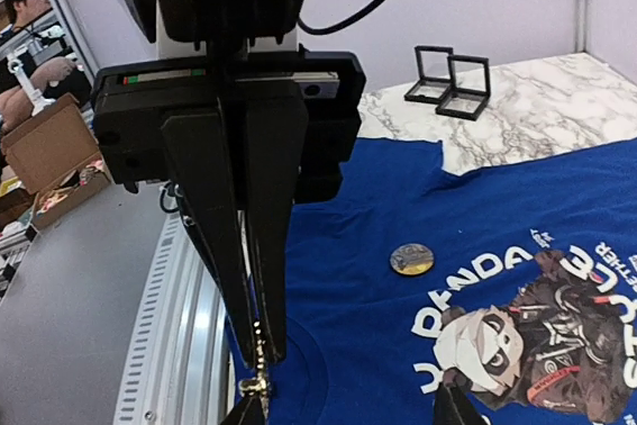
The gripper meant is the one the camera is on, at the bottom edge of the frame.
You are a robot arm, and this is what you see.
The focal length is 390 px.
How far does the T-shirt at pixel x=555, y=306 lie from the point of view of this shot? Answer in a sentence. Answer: Its depth is about 30.2 cm.
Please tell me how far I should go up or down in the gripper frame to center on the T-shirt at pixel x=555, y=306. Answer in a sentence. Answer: It's 11.6 cm down.
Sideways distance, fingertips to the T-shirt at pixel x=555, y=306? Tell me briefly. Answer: Estimate: 19.6 cm to the right.
